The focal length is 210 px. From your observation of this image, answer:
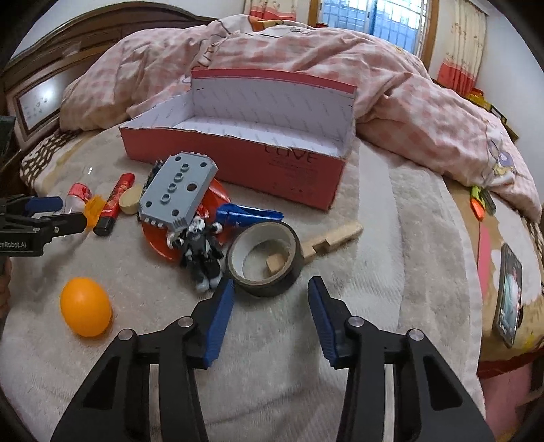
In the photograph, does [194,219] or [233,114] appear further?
[233,114]

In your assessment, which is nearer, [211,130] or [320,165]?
[320,165]

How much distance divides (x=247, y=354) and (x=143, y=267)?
9.7 centimetres

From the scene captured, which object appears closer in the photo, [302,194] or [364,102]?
[302,194]

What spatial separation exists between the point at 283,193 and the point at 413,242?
124mm

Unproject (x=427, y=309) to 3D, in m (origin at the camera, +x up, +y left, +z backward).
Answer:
(-0.063, -0.120, -0.121)

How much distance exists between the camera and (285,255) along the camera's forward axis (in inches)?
5.54

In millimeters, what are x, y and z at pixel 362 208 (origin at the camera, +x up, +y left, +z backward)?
(19, -85, -185)

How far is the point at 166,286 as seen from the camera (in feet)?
0.412

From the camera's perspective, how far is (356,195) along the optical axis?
19.7 cm

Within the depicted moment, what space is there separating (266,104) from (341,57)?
5.83 inches

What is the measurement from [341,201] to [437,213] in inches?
4.85

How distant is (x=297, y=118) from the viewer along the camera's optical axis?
282mm

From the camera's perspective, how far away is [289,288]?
0.131 metres

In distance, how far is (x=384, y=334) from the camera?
0.227ft

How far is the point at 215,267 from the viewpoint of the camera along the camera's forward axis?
12.4 cm

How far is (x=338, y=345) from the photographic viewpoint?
0.220 ft
